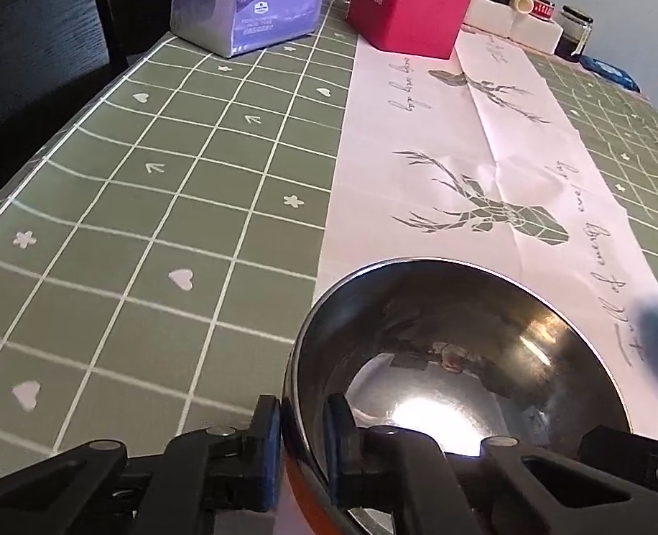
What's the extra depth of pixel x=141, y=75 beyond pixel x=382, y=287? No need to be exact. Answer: 254 millimeters
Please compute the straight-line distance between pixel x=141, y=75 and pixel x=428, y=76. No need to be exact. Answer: 340 millimeters
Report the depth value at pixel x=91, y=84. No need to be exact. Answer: 456 millimeters
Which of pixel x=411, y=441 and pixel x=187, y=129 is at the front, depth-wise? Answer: pixel x=411, y=441
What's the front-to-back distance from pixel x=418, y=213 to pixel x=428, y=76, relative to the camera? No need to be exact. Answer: 223 millimeters
